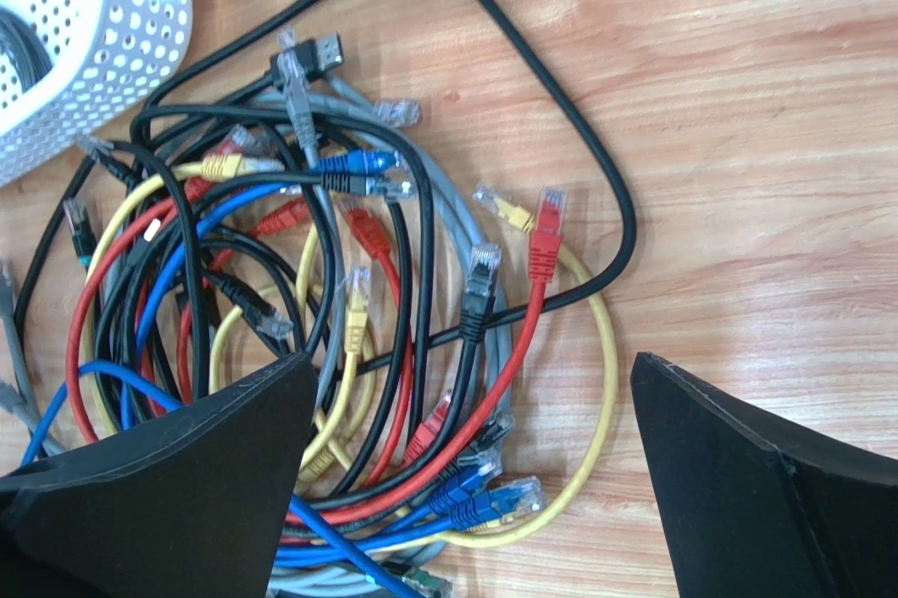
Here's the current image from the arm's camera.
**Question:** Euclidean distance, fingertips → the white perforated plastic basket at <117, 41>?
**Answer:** 26.5cm

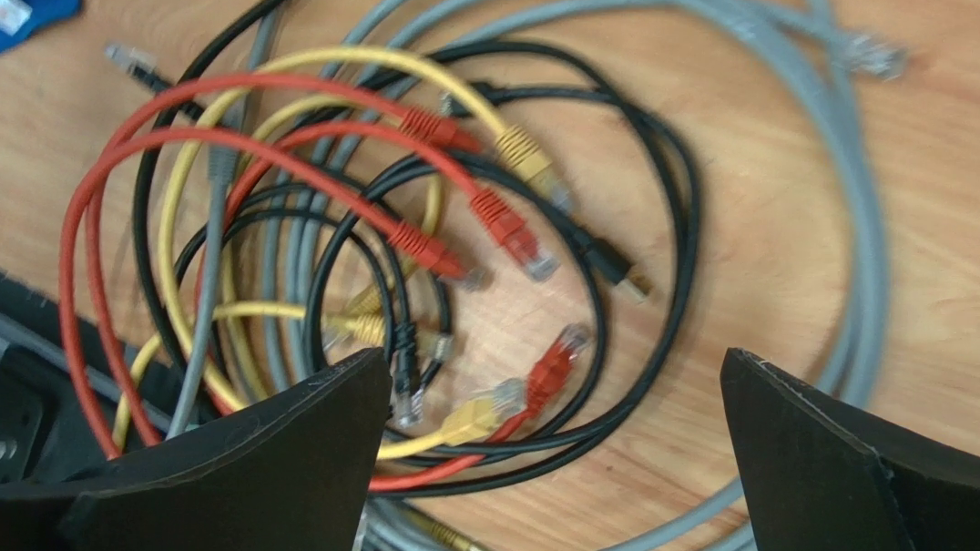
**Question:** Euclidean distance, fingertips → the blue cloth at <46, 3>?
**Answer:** 38.5cm

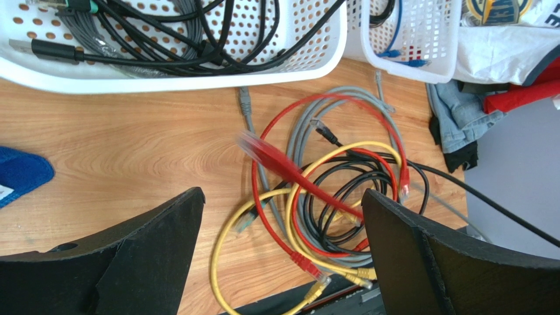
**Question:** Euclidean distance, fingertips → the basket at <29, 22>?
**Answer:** 25.4cm

